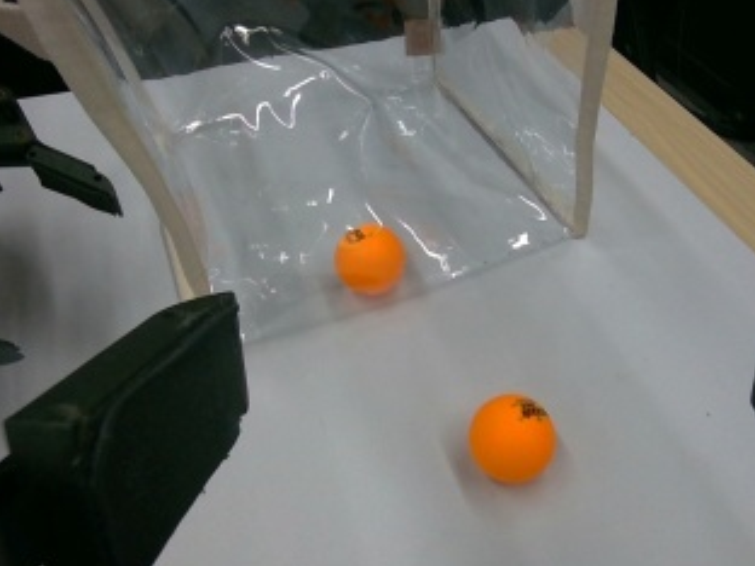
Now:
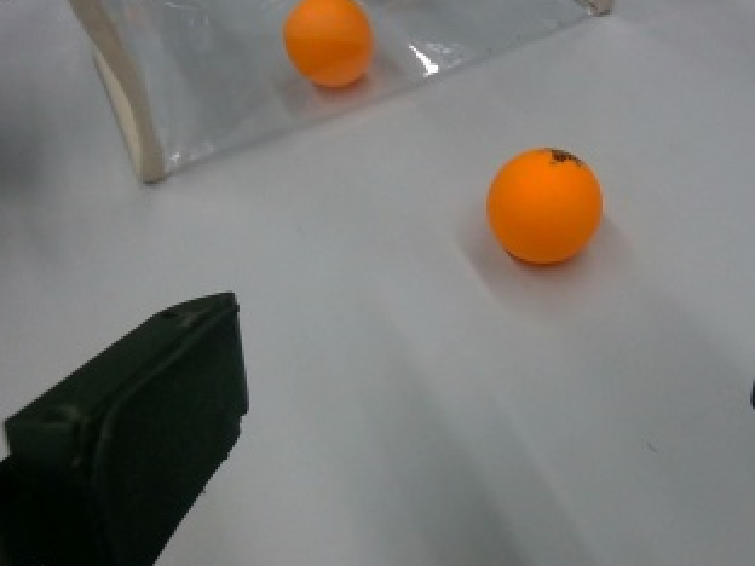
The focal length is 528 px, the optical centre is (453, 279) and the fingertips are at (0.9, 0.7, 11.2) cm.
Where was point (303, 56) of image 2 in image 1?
[348, 275]
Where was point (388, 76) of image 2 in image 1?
[408, 280]
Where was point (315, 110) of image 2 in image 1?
[349, 307]
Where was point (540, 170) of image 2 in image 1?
[512, 422]
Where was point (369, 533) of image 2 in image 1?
out of view
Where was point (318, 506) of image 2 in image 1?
out of view
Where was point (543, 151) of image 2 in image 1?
[515, 402]
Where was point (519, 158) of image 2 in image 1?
[497, 400]
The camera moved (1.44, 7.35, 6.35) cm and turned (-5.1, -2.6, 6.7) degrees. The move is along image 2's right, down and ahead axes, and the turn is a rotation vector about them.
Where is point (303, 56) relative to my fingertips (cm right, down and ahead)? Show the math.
Same point in image 1: (348, 275)
Lens distortion: small
Corrected for the turn = (348, 275) rotated by (5.1, 2.6, -6.7) degrees = (370, 239)
Shift in y = 239 − 56 = 183 px
Pixels from centre = 239 − 279 = -40 px
Depth = (focal length × move down − pixels from centre × move ahead) ÷ shift = (528 × 7.35 − (-40) × 6.35) ÷ 183 = (3880.8 − (-254)) ÷ 183 = 4134.8 ÷ 183 = 22.6 cm
Right of the camera = (x − centre x) × depth ÷ focal length = (303 − 453) × 22.6 ÷ 528 = -6.4 cm
Down from the camera = (y − centre y) × depth ÷ focal length = (56 − 279) × 22.6 ÷ 528 = -9.5 cm
From the fingertips = (right, down, depth) − fingertips = (-6.4, -9.5, 22.6) − (0.9, 0.7, 11.2) = (-7.3, -10.2, 11.4) cm
Would the fingertips close on that exact spot? no
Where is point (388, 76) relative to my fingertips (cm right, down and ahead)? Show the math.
Same point in image 1: (408, 280)
Lens distortion: small
Corrected for the turn = (408, 280) rotated by (5.1, 2.6, -6.7) degrees = (430, 237)
Shift in y = 237 − 76 = 161 px
Pixels from centre = 237 − 279 = -42 px
Depth = (focal length × move down − pixels from centre × move ahead) ÷ shift = (528 × 7.35 − (-42) × 6.35) ÷ 161 = (3880.8 − (-266.7)) ÷ 161 = 4147.5 ÷ 161 = 25.8 cm
Right of the camera = (x − centre x) × depth ÷ focal length = (388 − 453) × 25.8 ÷ 528 = -3.2 cm
Down from the camera = (y − centre y) × depth ÷ focal length = (76 − 279) × 25.8 ÷ 528 = -9.9 cm
From the fingertips = (right, down, depth) − fingertips = (-3.2, -9.9, 25.8) − (0.9, 0.7, 11.2) = (-4.1, -10.6, 14.6) cm
Would the fingertips close on that exact spot? no
